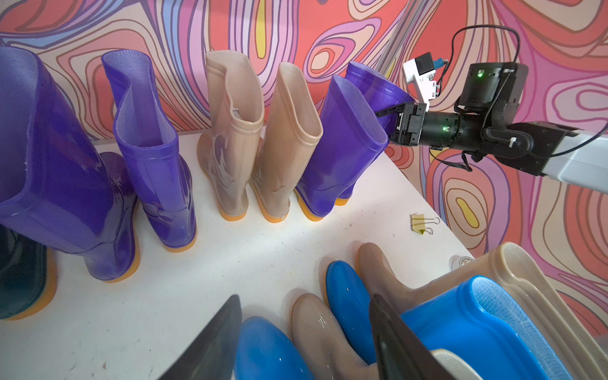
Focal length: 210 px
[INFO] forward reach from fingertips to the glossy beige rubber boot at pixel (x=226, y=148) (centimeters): 23
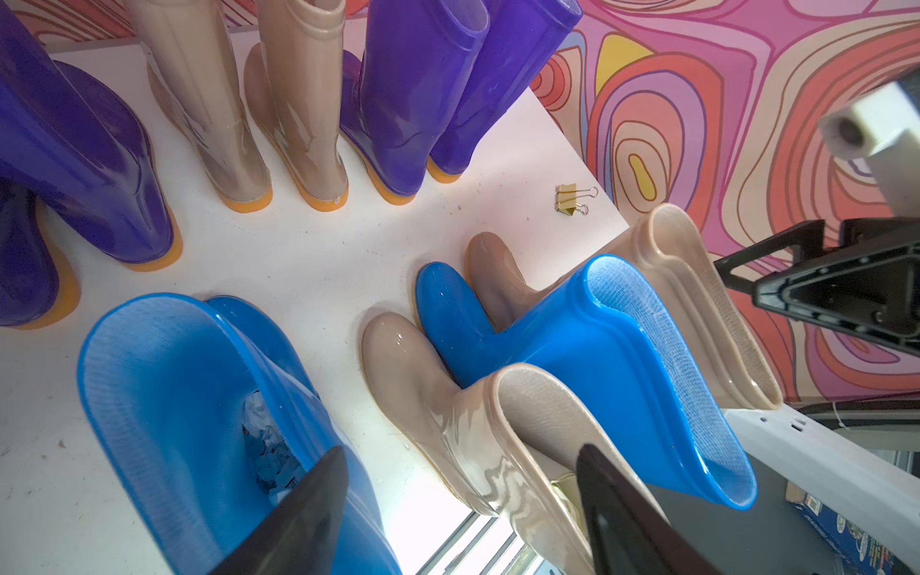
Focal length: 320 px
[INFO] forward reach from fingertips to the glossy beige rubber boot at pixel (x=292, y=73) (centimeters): 24
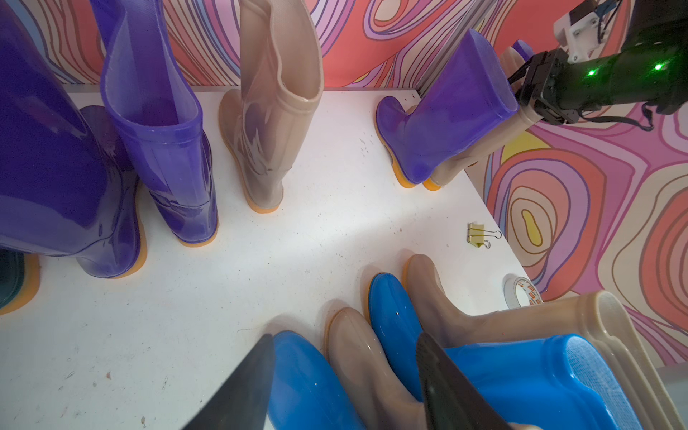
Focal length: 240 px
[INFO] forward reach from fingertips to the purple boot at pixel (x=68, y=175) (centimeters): 11
